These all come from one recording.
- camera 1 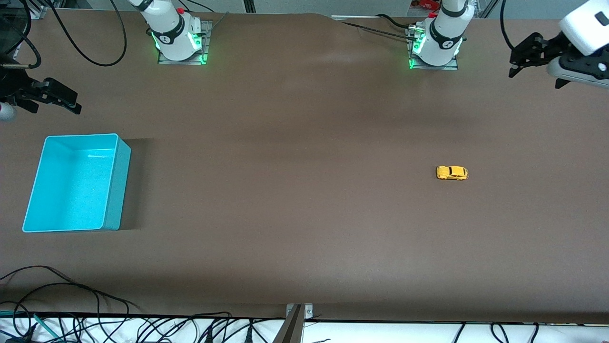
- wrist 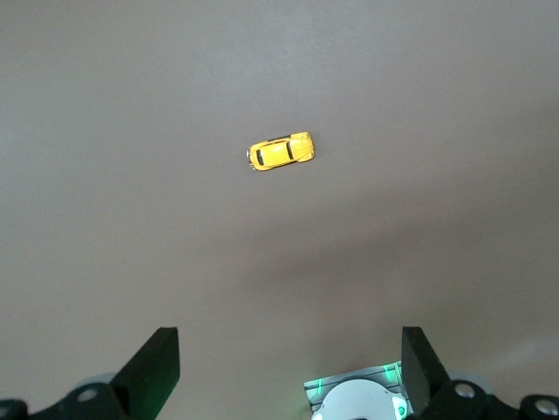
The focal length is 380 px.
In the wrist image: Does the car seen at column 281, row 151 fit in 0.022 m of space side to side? No
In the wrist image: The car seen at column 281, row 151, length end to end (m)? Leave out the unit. 0.109
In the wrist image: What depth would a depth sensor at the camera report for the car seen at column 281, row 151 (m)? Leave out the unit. 0.609
